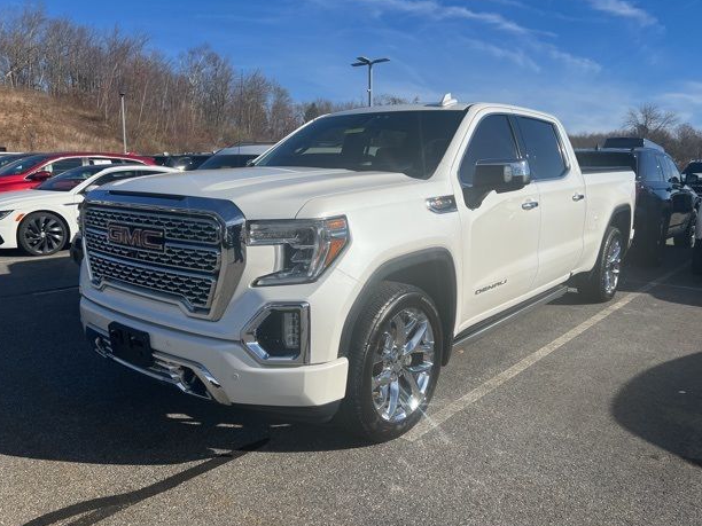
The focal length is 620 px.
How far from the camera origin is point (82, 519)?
2.73 meters

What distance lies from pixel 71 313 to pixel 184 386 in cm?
353

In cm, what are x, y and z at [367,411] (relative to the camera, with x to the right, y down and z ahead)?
(9, 78, 321)

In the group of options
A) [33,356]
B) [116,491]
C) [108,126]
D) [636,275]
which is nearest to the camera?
[116,491]

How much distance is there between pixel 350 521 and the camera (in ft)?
9.01

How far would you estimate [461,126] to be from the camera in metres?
4.18

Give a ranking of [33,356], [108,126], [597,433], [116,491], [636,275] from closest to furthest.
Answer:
[116,491] < [597,433] < [33,356] < [636,275] < [108,126]

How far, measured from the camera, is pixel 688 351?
5.28m

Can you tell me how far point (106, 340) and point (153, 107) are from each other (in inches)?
2942

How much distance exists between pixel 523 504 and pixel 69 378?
3177 millimetres

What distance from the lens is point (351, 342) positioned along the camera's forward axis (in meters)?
3.10

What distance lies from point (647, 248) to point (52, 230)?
9197 millimetres

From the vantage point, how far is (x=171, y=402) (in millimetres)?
3971

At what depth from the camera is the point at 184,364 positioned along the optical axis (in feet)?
9.85

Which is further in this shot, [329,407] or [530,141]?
[530,141]

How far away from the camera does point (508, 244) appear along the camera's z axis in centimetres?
437

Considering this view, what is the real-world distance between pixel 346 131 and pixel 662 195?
6.73m

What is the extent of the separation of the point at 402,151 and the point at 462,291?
106cm

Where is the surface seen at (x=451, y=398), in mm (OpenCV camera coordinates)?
(677, 914, 4148)

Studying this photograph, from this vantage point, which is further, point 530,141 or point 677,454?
point 530,141

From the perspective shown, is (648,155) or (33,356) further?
(648,155)

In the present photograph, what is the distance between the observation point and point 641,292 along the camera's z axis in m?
7.57

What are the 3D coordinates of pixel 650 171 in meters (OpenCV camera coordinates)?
(4.59, -1.40, 9.41)
